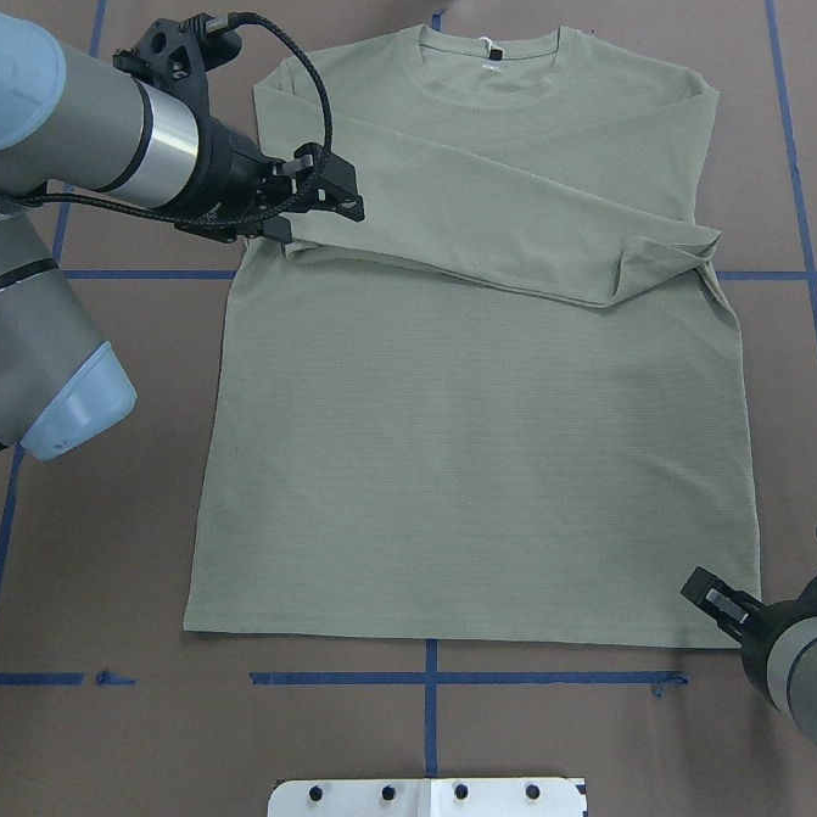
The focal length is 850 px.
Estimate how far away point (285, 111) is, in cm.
96.6
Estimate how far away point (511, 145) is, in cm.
95.0
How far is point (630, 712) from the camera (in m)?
0.75
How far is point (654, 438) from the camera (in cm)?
83.4
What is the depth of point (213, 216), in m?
0.59
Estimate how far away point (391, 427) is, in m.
0.84
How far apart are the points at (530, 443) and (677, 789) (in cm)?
32.8
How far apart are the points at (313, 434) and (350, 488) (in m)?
0.07
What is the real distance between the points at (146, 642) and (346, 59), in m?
0.67
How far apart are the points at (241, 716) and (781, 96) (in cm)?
87.1
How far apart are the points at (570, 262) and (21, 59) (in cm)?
57.2
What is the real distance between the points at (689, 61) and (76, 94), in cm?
75.3
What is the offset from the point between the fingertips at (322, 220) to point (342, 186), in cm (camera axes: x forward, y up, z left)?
-8.9, 0.9, -2.9
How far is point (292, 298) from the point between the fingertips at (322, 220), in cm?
18.0
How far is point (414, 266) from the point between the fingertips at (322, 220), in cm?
18.6
